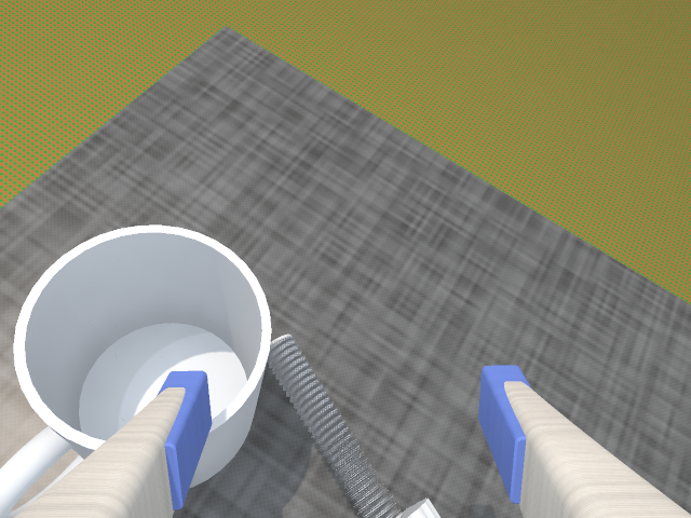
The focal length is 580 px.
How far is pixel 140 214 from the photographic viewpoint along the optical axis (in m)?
0.295

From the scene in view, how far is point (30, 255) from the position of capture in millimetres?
273

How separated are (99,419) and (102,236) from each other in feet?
0.297

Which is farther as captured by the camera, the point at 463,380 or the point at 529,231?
the point at 529,231

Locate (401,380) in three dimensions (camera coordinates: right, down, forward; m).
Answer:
(0.027, 0.058, 0.280)

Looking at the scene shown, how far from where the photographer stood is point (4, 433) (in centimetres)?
23.5

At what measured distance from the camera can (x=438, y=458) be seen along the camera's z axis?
0.265 meters

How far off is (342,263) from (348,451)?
0.102 meters

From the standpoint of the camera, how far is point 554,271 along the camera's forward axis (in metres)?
0.329

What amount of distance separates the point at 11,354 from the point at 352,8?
1591mm

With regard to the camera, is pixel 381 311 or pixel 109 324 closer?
pixel 109 324

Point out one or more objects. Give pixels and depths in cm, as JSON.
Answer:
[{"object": "bolt", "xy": [335, 433], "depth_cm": 23.6}, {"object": "mug", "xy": [130, 343], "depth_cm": 25.9}]

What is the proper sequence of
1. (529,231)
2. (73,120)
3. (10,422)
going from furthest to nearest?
(73,120) → (529,231) → (10,422)

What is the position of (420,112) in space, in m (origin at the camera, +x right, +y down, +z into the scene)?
(0.193, -0.377, 1.498)

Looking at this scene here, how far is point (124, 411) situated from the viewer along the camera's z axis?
0.802 feet

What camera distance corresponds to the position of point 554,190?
1460 millimetres

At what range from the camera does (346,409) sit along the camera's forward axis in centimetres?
26.8

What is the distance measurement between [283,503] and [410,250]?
143 millimetres
